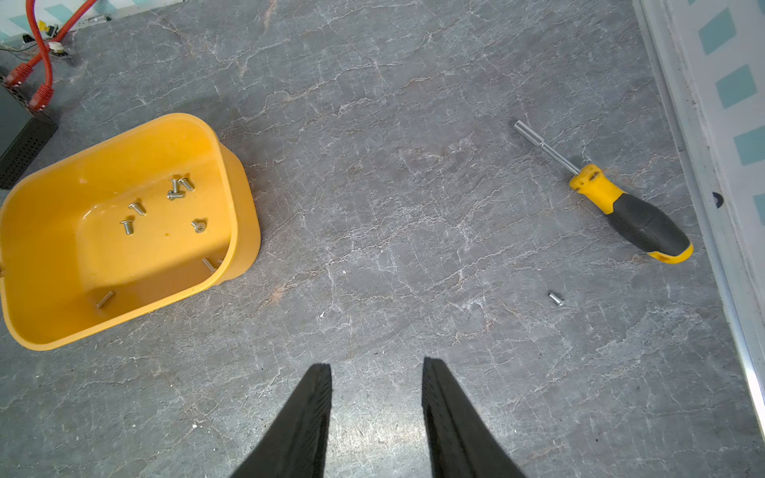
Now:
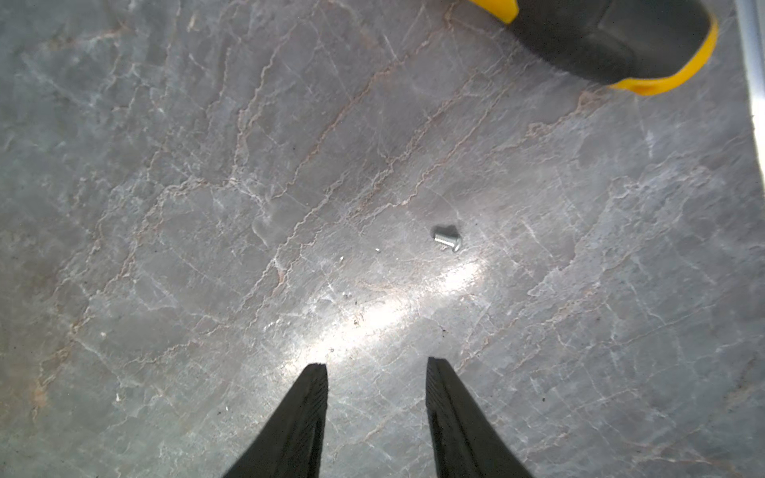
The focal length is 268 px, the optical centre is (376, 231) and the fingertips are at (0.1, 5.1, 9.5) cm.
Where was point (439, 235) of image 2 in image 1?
[552, 294]
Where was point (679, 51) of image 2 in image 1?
[678, 247]
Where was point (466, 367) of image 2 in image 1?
[548, 388]
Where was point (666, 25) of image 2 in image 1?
[672, 236]
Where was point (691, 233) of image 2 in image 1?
[694, 351]
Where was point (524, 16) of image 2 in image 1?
[614, 213]
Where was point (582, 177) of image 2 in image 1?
[632, 293]
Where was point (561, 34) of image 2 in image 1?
[629, 225]
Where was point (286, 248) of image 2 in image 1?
[469, 267]
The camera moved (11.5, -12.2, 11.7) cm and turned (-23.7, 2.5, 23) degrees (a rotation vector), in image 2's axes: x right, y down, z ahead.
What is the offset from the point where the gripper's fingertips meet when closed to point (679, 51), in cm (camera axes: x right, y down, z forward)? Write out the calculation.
Match in image 1: (678, 247)
Lens distortion: small, but non-square pixels can throw off triangulation
Estimated depth ≈ 8.8 cm
Right of the camera ≈ 9.9 cm
Down from the camera ≈ -5.5 cm
Offset = (right, down, depth) − fingertips = (9.9, -5.5, 8.8) − (0.1, 5.1, 9.5) = (9.8, -10.6, -0.7) cm
Would closing now pinch that exact spot? no
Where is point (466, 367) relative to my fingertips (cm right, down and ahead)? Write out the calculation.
Match in image 1: (548, 388)
Lens distortion: small
Corrected for the turn = (548, 388) rotated by (23.7, -2.5, -23) degrees = (540, 198)
Shift in y = 198 − 367 = -169 px
Pixels from centre = 198 − 231 = -33 px
Depth = (focal length × move down − pixels from centre × move ahead) ÷ shift = (268 × (-12.2) − (-33) × 11.7) ÷ (-169) = (-3269.6 − (-386.1)) ÷ (-169) = -2883.5 ÷ (-169) = 17.1 cm
Right of the camera ≈ 5.7 cm
Down from the camera ≈ 8.0 cm
Offset = (right, down, depth) − fingertips = (5.7, 8.0, 17.1) − (0.1, 5.1, 9.5) = (5.6, 2.9, 7.6) cm
Would closing now pinch that exact spot? no
